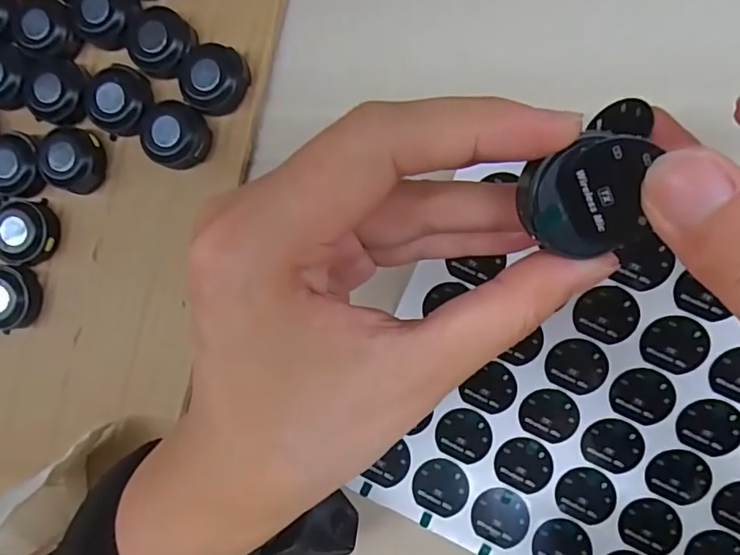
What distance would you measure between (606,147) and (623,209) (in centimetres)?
1.6

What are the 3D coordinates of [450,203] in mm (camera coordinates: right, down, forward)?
(21, -20, 140)

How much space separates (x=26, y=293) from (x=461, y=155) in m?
0.24

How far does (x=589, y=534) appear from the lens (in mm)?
226

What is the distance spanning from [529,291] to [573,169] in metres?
0.03

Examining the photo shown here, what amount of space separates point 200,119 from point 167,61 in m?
0.03

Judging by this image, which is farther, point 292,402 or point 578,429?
point 578,429

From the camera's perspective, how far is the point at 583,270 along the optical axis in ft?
0.43

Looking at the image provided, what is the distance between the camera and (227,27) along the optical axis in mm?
245

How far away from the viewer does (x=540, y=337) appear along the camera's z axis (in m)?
0.22

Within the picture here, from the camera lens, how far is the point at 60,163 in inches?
9.68

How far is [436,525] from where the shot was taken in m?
0.23

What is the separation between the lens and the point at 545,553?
0.743 feet

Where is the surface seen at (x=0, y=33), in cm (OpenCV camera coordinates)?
(-17.6, -11.7, 25.1)

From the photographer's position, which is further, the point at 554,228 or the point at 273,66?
the point at 273,66

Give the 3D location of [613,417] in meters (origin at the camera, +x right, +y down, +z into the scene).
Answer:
(0.102, 0.059, 0.221)

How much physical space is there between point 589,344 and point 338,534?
0.415ft

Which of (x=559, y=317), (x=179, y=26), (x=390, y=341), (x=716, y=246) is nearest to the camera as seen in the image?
(x=716, y=246)

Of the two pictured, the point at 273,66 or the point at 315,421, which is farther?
the point at 273,66

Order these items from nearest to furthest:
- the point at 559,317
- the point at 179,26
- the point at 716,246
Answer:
1. the point at 716,246
2. the point at 559,317
3. the point at 179,26

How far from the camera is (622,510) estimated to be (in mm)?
224

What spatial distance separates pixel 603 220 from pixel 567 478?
14.7cm

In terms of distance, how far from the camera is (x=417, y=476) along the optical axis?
23.5 centimetres
